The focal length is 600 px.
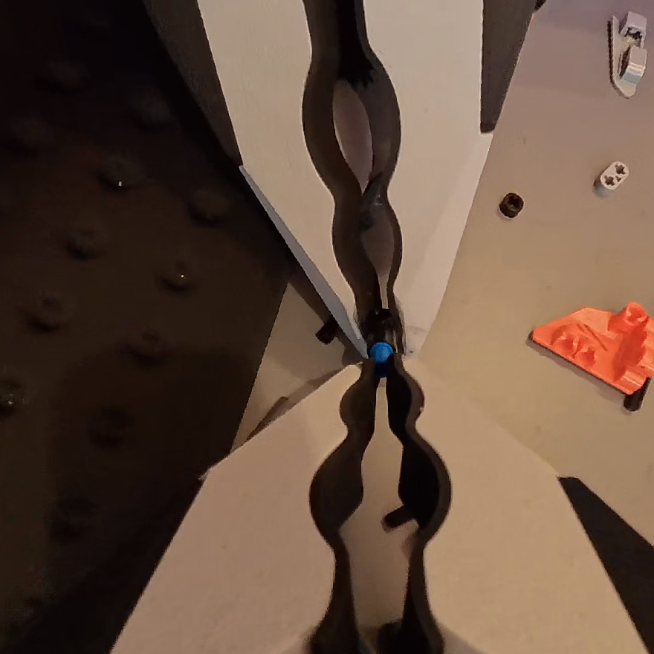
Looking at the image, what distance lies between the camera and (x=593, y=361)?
0.187 meters

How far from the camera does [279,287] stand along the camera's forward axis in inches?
6.90

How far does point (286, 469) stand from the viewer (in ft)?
0.309

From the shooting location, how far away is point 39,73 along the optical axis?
18.0 cm

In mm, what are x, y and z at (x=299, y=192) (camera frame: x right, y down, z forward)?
(-5, -30, 153)

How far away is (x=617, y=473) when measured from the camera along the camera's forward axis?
0.579 feet

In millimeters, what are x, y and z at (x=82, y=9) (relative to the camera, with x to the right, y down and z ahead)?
(-66, -86, 192)

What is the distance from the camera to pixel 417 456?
0.098m

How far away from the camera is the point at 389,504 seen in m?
0.162

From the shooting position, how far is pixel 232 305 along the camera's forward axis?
161 mm

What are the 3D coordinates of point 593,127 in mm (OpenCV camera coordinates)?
(106, -75, 239)

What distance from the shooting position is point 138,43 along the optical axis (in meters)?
0.190
